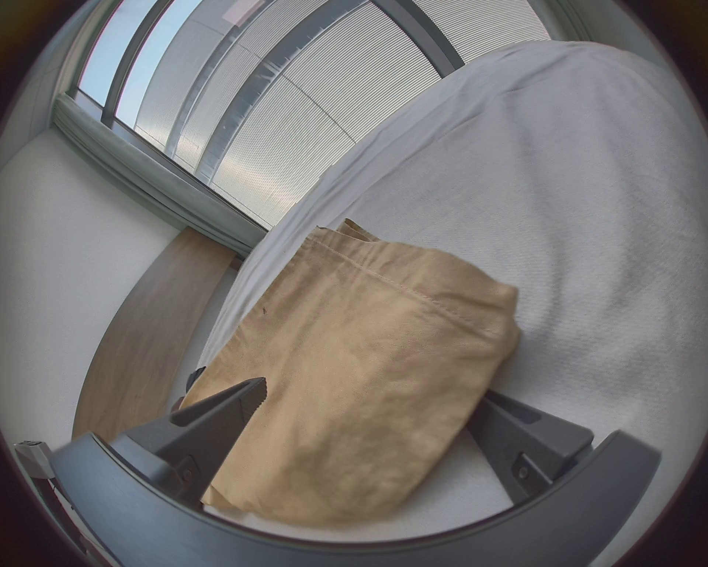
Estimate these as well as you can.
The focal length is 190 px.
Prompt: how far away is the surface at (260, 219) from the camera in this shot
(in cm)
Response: approx. 107.6 cm

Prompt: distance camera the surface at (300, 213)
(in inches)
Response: approx. 23.0 in

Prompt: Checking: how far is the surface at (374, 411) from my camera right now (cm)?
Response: approx. 7.2 cm

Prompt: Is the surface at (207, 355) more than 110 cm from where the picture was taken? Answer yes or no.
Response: no

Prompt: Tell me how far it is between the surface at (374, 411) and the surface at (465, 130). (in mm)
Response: approx. 295 mm

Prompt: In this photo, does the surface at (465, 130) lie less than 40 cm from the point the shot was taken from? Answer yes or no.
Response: yes

